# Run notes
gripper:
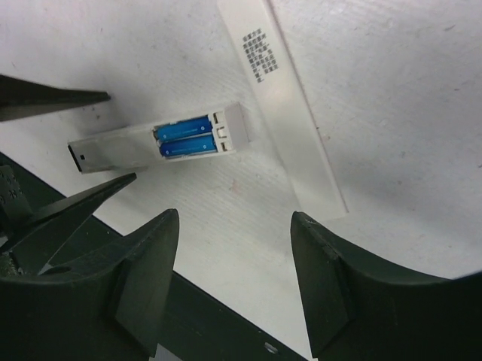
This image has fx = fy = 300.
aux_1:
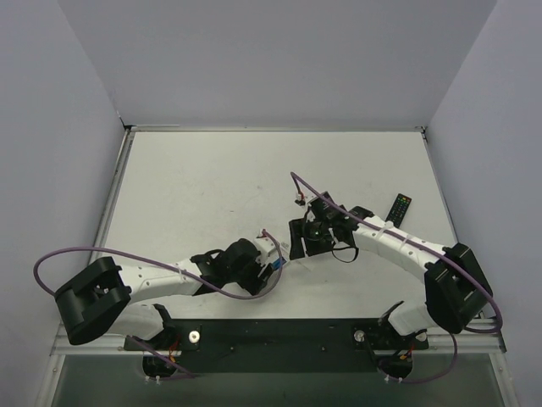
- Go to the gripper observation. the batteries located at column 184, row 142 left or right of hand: left
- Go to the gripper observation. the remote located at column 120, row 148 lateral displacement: 0.085 m to the left
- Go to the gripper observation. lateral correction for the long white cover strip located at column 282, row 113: right
